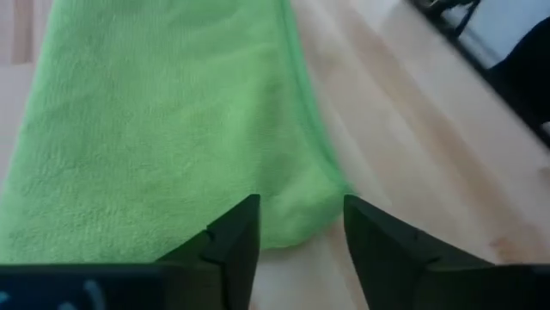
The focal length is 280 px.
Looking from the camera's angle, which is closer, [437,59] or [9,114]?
[9,114]

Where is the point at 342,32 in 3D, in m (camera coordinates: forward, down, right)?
(0.234, -0.106, 0.055)

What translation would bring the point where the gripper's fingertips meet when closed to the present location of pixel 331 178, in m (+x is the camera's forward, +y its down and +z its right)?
(0.047, -0.007, 0.020)

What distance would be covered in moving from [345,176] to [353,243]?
0.074 m

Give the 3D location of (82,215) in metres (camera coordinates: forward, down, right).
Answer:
(0.127, 0.027, -0.089)

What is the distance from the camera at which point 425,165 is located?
17.8cm

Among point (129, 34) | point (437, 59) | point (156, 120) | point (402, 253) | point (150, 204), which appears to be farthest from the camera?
point (437, 59)

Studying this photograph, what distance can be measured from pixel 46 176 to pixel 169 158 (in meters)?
0.056

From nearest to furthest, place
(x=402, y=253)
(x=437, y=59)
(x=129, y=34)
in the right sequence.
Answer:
1. (x=402, y=253)
2. (x=129, y=34)
3. (x=437, y=59)

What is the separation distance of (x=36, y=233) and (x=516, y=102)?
12.90 inches

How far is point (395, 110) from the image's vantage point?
19.9 centimetres

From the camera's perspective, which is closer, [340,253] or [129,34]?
[340,253]

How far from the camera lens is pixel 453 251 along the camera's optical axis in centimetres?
6.3

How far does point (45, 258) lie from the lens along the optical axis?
0.117m

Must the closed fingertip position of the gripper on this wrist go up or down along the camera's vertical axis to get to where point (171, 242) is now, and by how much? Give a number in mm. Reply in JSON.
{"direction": "down", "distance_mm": 21}

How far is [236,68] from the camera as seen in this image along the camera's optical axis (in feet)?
0.607

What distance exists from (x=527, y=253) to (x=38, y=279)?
0.717 feet

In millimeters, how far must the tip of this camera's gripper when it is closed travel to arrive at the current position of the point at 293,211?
35

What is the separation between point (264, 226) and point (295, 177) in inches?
1.28

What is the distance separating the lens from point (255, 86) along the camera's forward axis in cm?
17.9

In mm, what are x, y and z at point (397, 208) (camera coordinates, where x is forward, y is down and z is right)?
(160, 29, 69)

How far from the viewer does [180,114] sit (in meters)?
0.162

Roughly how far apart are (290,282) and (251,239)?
0.059 metres

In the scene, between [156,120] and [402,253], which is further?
[156,120]

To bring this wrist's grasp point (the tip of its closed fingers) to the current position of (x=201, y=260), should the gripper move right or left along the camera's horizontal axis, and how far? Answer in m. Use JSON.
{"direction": "left", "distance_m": 0.026}

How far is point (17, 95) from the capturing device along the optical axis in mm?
157

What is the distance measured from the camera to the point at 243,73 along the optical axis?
0.601 ft
